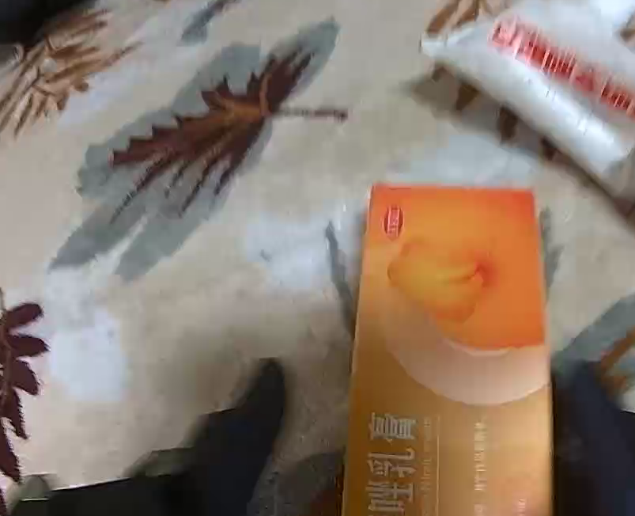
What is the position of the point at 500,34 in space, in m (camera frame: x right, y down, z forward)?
(0.058, -0.075, 0.140)

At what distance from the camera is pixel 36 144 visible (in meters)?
0.29

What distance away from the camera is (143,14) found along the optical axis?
351 millimetres

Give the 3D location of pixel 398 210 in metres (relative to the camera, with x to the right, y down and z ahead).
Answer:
(0.021, -0.013, 0.128)

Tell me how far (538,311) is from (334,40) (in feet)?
0.59

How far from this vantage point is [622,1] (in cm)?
16.6

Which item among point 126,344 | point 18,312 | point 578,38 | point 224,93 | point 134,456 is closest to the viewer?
point 578,38

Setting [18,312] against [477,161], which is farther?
[18,312]

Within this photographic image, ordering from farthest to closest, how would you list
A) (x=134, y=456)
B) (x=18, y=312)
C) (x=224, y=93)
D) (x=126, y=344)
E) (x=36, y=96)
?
(x=36, y=96), (x=224, y=93), (x=18, y=312), (x=126, y=344), (x=134, y=456)

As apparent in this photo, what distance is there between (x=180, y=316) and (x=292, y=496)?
7.5cm

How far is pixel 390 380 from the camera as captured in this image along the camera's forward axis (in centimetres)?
10.8

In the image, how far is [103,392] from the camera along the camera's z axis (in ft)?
0.54

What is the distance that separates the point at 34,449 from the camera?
16.3 cm

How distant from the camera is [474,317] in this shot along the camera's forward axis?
110 mm

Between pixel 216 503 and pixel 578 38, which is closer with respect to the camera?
pixel 216 503

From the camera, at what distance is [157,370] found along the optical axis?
0.534 feet

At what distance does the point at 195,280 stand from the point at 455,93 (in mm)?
125

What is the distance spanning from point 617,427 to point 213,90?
23.3 centimetres

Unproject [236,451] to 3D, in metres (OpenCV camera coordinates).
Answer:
(-0.016, 0.035, 0.084)

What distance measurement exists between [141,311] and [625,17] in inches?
9.50

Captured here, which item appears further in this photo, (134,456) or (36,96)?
(36,96)

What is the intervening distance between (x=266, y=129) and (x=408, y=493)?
16.0cm

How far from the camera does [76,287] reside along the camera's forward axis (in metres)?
0.20
